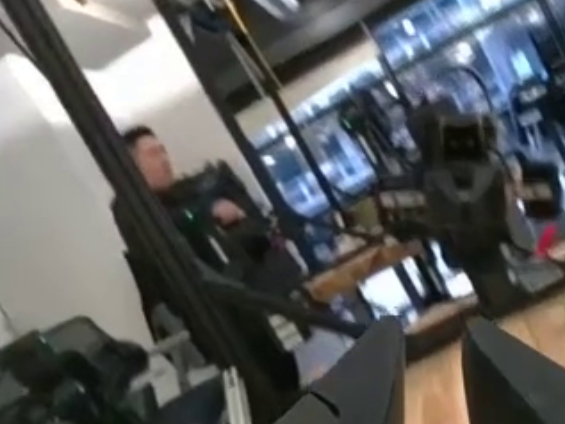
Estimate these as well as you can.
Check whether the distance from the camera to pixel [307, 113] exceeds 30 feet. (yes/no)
No
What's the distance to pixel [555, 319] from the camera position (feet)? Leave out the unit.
2.1
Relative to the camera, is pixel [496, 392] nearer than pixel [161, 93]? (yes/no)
Yes
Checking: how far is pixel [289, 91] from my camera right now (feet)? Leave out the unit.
16.0
